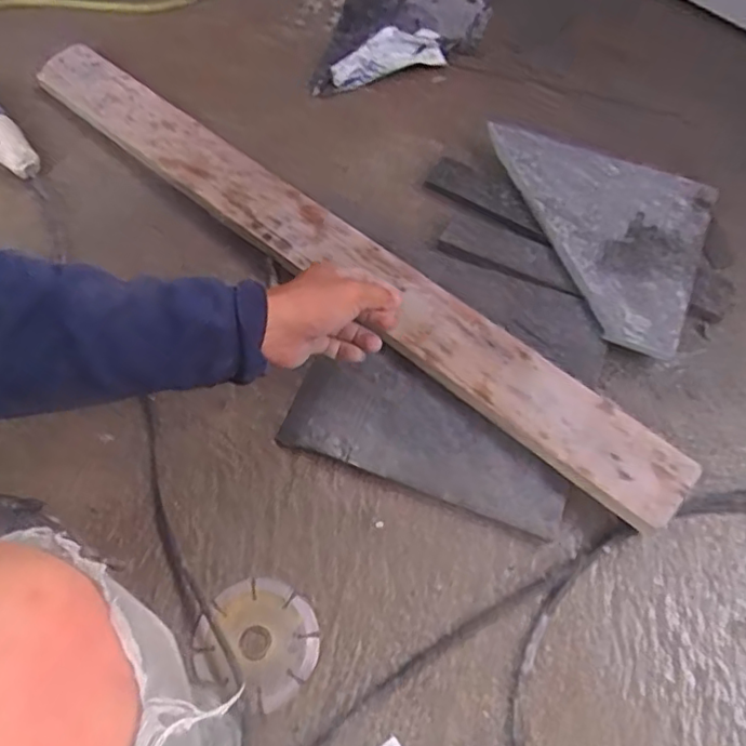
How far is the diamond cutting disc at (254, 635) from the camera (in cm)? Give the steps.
Edge pixels: (286, 583), (228, 689)
Real span ≈ 10.6 cm
Span in the image = √((286 − 228)² + (689 − 583)²) = 121 px
Focal length ≈ 660 px
Distance = focal length × real span ÷ span in the image = 660 × 10.6 ÷ 121 = 57.8 cm
